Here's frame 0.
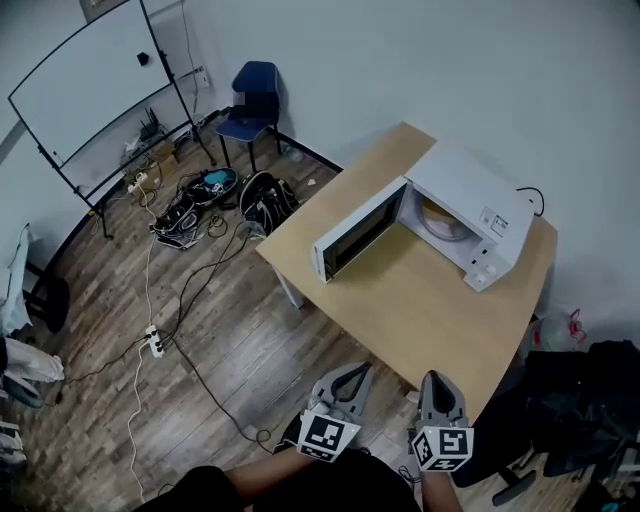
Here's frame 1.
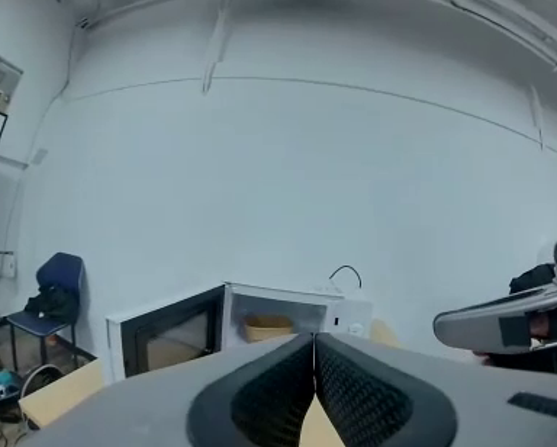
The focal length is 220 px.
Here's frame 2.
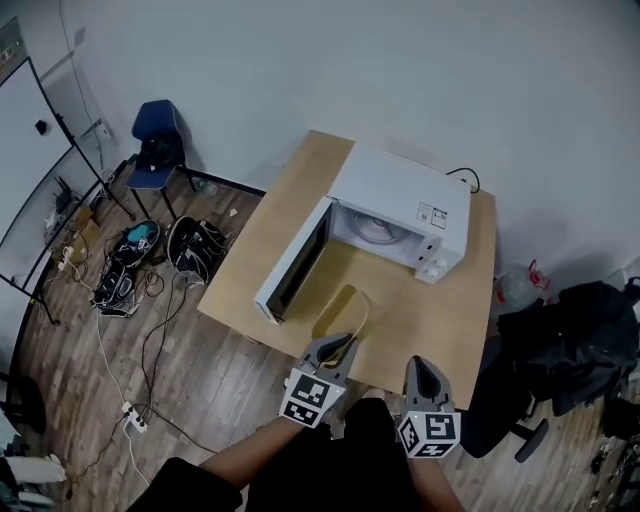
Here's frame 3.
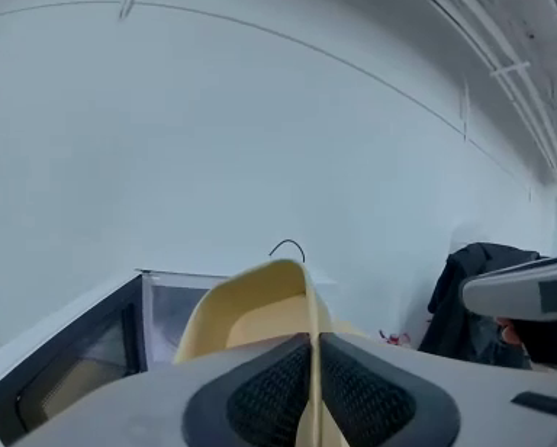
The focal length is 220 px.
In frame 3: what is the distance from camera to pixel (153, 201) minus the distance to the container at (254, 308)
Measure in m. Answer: 0.689 metres.
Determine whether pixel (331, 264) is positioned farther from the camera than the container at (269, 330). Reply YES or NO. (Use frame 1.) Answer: YES.
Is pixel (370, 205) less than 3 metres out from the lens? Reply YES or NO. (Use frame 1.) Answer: YES.
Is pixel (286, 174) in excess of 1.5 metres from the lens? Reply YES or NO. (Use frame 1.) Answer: NO.
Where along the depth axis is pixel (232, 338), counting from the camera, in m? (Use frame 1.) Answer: 0.617 metres.
